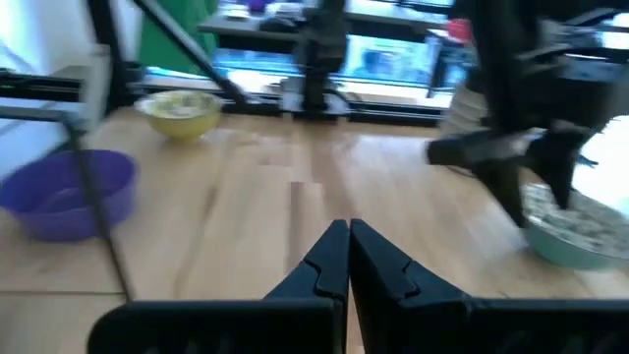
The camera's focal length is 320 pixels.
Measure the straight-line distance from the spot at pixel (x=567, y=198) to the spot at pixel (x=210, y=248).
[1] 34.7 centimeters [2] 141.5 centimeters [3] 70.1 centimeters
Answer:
1
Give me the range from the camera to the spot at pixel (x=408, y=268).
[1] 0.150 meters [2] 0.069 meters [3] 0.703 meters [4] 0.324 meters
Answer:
2
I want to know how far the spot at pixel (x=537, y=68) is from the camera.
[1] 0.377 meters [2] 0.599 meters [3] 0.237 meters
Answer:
3
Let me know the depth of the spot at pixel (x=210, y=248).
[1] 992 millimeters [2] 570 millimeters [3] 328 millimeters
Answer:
3
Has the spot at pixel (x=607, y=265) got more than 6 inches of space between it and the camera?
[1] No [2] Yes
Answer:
2
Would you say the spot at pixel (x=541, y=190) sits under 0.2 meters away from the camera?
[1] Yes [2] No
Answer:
2
